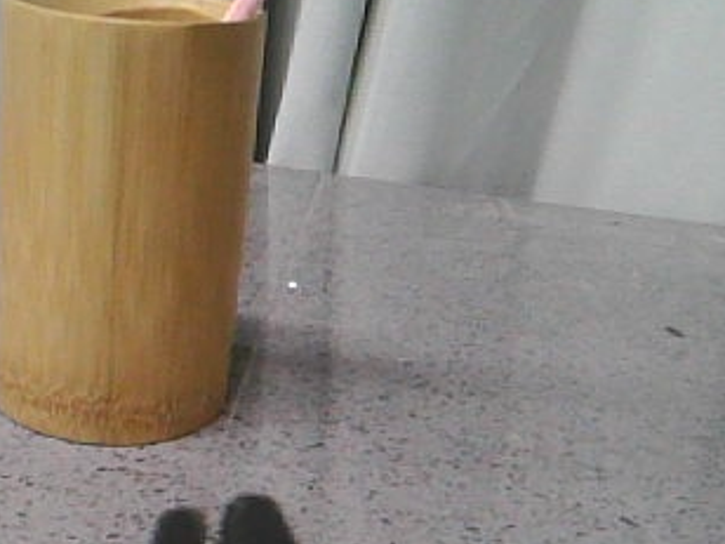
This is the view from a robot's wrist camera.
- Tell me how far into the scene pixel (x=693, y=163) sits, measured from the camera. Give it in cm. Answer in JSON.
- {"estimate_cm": 69.6}
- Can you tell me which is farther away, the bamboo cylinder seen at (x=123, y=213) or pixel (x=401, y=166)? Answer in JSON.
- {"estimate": "pixel (x=401, y=166)"}
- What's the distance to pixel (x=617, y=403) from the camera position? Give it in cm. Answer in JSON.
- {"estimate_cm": 43.3}
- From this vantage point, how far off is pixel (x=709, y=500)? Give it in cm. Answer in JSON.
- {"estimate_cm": 37.5}
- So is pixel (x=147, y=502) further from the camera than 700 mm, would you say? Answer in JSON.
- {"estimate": false}
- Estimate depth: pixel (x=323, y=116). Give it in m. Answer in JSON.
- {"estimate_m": 0.689}
